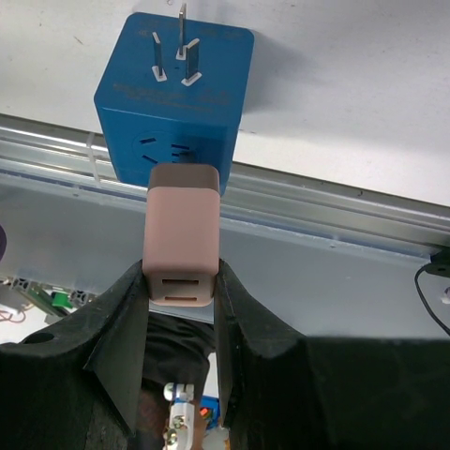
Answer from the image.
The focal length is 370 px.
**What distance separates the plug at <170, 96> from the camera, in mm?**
148 millimetres.

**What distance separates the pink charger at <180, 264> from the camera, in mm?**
126 millimetres.

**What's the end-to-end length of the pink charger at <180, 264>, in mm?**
55 millimetres.

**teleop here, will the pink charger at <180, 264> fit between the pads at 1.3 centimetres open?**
No.

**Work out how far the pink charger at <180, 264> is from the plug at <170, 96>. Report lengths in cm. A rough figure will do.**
7 centimetres.

